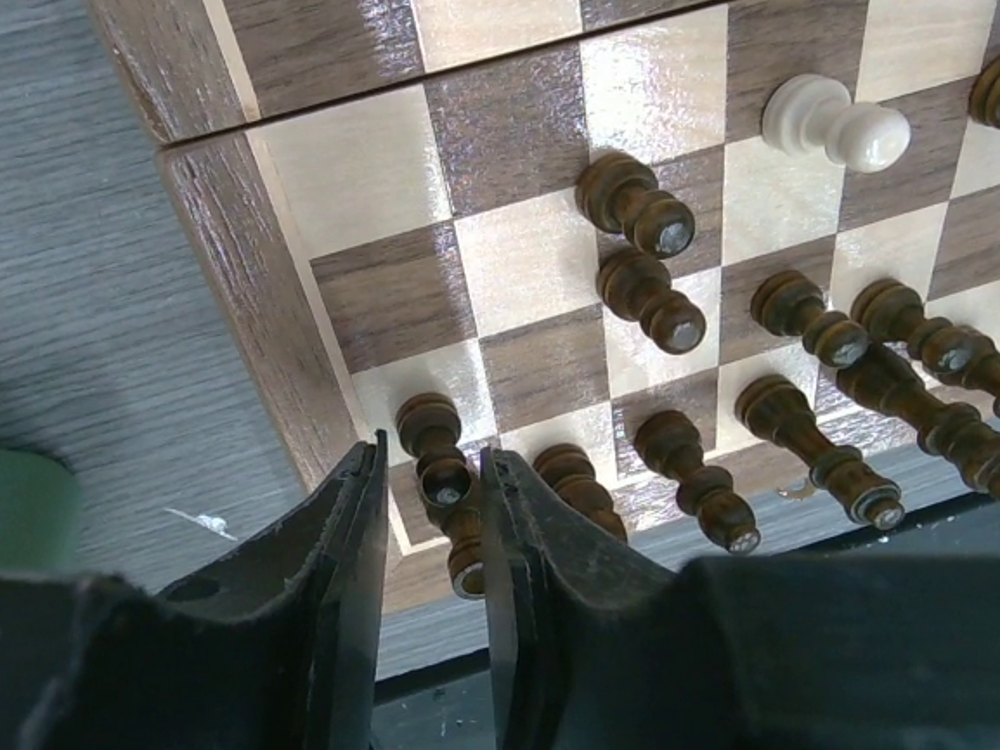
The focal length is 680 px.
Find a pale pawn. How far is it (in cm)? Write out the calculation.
Pixel: (810, 115)
Edge pixels: (768, 104), (908, 144)
Apparent size = sqrt((908 - 768)^2 + (144 - 104)^2) = 146 px
Actual size: about 2.8 cm
Distance from the camera = focal length * actual size / apparent size = 680 * 2.8 / 146 = 13.0 cm
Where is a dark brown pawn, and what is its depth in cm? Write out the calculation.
Pixel: (668, 440)
Edge pixels: (678, 501), (721, 469)
Apparent size = sqrt((721 - 678)^2 + (501 - 469)^2) = 54 px
Actual size: about 1.3 cm
Distance from the camera = focal length * actual size / apparent size = 680 * 1.3 / 54 = 16.4 cm
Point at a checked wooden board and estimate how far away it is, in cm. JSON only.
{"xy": [394, 241], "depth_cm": 14.0}
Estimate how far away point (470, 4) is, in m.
0.12
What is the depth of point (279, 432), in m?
0.16
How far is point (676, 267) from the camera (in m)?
0.16
